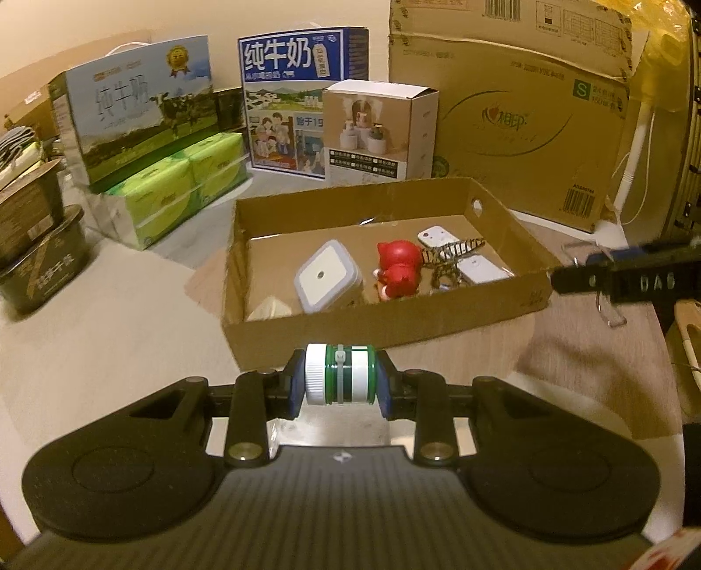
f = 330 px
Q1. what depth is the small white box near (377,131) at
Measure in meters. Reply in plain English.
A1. Looking through the camera, the small white box near (377,131) is about 0.391 m away.

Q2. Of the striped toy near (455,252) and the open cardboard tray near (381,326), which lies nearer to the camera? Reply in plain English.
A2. Out of the striped toy near (455,252) and the open cardboard tray near (381,326), closest to the camera is the open cardboard tray.

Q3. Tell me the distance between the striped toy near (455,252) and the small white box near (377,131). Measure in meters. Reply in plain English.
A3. In the real scene, the striped toy near (455,252) and the small white box near (377,131) are separated by 0.183 m, point to point.

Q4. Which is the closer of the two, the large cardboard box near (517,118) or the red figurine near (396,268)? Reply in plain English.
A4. Weighing the large cardboard box near (517,118) against the red figurine near (396,268) for camera distance, the nearer is the red figurine.

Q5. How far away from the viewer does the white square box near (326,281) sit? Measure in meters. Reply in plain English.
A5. The camera is separated from the white square box near (326,281) by 0.299 m.

